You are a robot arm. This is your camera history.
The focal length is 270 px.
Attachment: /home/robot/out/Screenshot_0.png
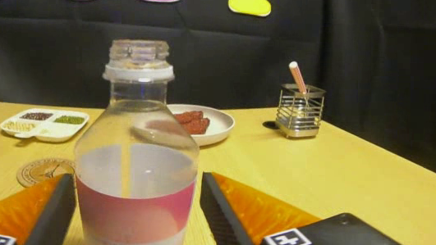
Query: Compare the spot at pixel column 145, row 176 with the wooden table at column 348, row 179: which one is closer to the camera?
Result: The spot at pixel column 145, row 176.
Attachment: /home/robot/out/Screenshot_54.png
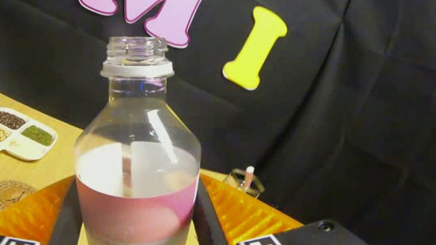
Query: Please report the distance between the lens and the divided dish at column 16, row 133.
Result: 0.385 m.
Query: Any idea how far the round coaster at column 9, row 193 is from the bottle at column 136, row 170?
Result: 0.288 m.
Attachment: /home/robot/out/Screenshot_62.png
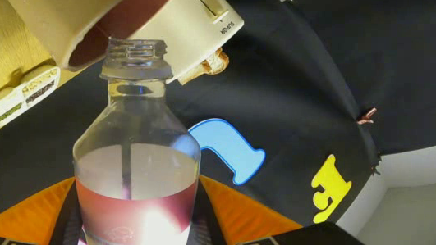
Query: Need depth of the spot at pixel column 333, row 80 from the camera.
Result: 1.127 m.
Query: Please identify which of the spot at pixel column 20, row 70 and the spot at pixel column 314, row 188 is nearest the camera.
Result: The spot at pixel column 20, row 70.
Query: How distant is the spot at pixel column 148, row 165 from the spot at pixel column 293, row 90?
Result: 0.961 m.
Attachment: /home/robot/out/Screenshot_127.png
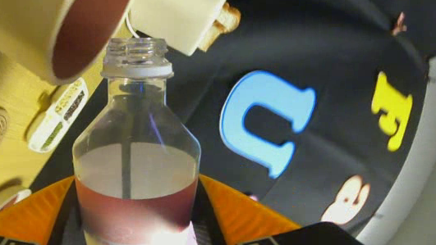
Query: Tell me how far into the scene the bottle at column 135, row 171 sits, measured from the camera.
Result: 0.103 m.
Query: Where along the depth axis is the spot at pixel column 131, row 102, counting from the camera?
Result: 0.104 m.
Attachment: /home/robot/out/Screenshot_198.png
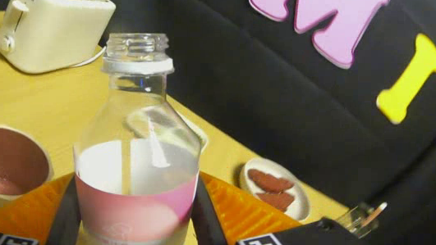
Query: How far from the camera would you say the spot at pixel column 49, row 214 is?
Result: 0.095 m.
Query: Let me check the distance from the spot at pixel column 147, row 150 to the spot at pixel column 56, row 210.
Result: 0.054 m.
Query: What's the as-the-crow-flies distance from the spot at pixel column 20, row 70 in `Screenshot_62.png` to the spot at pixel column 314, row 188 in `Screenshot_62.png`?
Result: 1.116 m.
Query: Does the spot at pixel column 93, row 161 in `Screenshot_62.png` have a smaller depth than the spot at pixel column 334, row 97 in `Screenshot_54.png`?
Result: Yes.
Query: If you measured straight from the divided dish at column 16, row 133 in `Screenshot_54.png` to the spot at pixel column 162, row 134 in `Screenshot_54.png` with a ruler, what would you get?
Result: 0.432 m.
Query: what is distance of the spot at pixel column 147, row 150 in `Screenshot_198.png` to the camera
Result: 0.103 m.
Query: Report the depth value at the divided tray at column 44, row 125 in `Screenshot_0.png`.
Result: 0.389 m.
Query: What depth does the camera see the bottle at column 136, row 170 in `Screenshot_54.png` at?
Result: 0.102 m.
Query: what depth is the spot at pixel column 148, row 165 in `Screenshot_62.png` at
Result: 0.104 m.
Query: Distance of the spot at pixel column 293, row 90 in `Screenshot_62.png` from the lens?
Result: 0.999 m.
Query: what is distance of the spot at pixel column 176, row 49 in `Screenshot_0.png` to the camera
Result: 0.711 m.
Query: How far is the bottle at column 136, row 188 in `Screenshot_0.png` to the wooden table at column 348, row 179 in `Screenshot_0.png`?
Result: 0.345 m.
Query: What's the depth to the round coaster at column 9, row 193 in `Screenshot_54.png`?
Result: 0.260 m.
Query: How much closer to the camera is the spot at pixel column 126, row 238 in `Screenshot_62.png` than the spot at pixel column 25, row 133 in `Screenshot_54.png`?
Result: 0.294 m.
